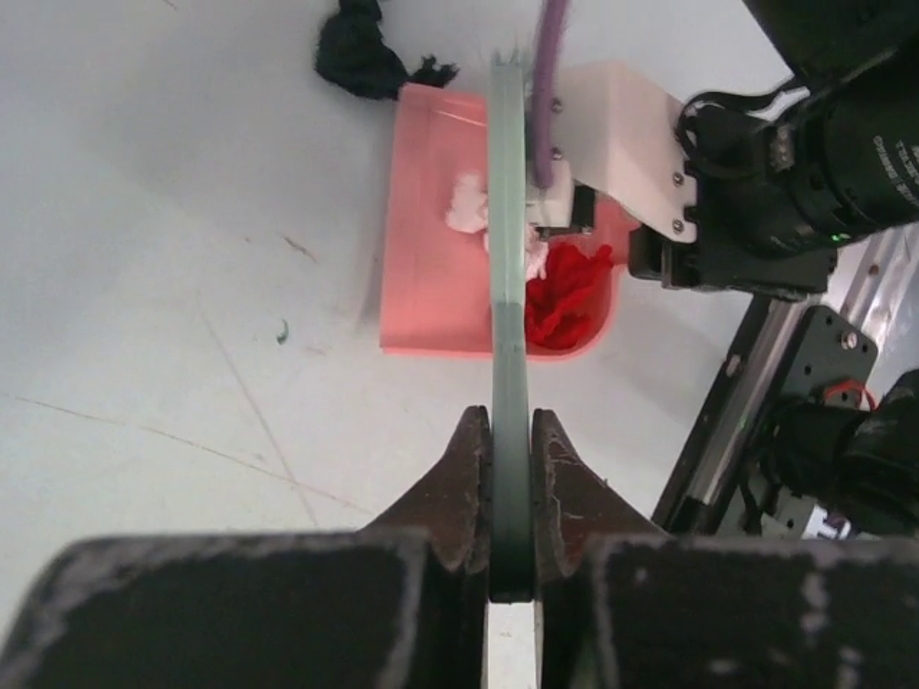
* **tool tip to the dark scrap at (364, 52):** 26 centimeters
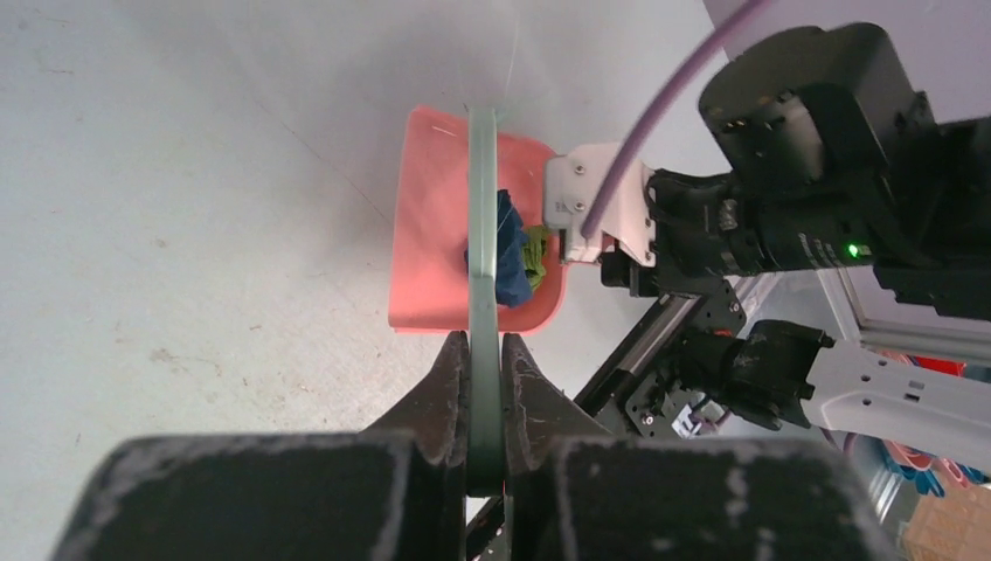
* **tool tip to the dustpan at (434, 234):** 24 centimeters
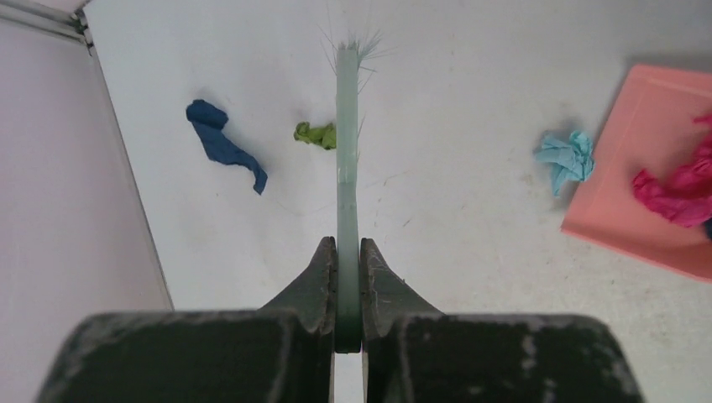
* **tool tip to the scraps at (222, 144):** 35 centimeters
